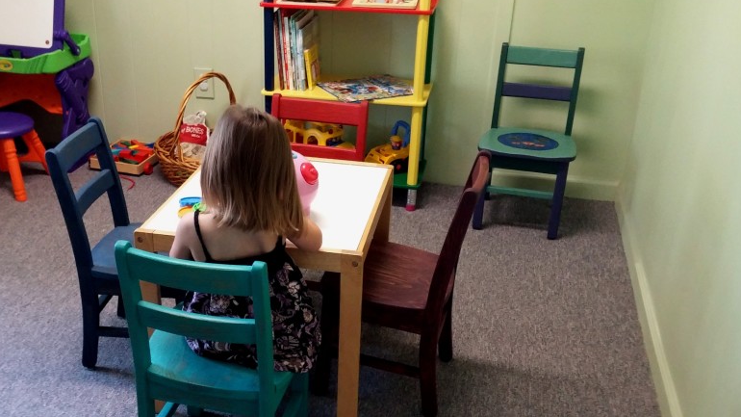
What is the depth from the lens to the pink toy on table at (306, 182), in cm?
196.9
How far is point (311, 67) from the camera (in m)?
3.305
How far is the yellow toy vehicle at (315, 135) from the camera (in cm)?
335.5
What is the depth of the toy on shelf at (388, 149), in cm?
336.1
